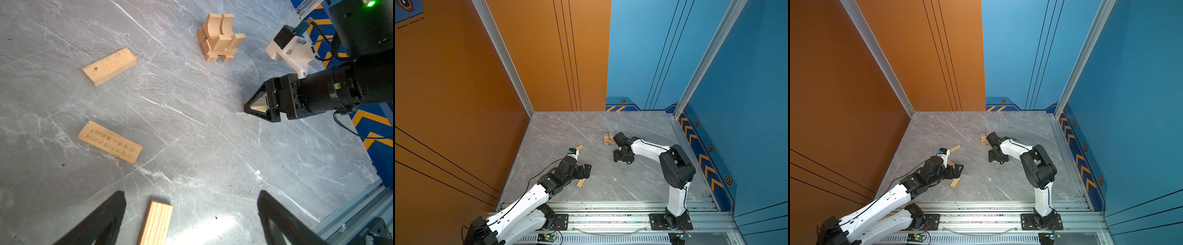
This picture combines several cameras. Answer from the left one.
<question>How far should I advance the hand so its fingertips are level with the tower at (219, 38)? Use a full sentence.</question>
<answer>The axial distance from the jaws to the tower at (219, 38) is 229 mm.</answer>
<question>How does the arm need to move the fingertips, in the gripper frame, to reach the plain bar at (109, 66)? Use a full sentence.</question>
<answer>The gripper-frame move from the fingertips to the plain bar at (109, 66) is 123 mm left, 61 mm up and 163 mm forward.</answer>
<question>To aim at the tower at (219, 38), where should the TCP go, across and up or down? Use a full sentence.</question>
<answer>Depth aside, aligning with the tower at (219, 38) needs a move of 56 mm right and 100 mm up.</answer>
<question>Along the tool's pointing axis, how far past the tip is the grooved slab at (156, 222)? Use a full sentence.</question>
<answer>Along where the gripper points, the separation between its tips and the grooved slab at (156, 222) is 39 mm.</answer>
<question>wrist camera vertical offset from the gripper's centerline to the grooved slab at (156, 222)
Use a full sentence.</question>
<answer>In the wrist camera image, the vertical offset of the grooved slab at (156, 222) from the gripper's pointing line is 97 mm down.</answer>
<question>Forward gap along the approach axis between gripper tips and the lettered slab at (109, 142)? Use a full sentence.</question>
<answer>For the fingertips to be even with the lettered slab at (109, 142), the arm must advance 89 mm.</answer>
